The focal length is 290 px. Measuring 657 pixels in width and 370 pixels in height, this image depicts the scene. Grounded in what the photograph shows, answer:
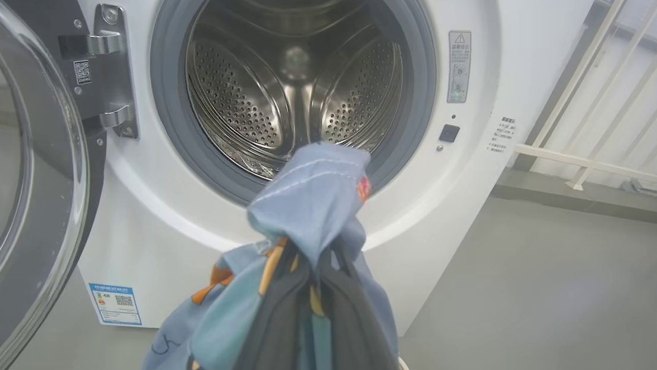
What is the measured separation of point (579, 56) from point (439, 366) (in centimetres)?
136.1

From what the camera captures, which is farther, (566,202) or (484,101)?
(566,202)

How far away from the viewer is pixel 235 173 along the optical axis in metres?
0.395

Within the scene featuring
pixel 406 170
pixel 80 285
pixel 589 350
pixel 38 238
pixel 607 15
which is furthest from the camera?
pixel 607 15

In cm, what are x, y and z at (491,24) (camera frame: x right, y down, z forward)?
(17.3, -17.1, 30.8)

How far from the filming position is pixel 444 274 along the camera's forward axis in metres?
0.816

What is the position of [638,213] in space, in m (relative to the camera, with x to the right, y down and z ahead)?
(1.468, 0.136, 1.368)

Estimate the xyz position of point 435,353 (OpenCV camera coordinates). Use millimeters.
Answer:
(219, 344, 607)

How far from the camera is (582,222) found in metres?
1.315

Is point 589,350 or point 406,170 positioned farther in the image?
point 589,350

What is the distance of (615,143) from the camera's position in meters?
1.402

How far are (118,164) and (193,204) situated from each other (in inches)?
3.87

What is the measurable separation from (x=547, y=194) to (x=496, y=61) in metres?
1.325

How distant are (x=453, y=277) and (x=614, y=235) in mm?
1024

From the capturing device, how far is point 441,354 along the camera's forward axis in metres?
0.606

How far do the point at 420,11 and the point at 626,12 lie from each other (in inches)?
56.66

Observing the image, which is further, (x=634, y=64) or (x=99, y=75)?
(x=634, y=64)

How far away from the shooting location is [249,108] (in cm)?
59.9

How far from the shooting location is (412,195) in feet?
1.383

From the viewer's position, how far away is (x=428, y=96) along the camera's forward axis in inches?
13.71

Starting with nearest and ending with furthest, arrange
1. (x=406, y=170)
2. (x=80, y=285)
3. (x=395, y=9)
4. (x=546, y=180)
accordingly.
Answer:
1. (x=395, y=9)
2. (x=406, y=170)
3. (x=80, y=285)
4. (x=546, y=180)

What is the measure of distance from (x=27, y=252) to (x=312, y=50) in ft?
1.655

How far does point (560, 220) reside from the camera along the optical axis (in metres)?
1.281
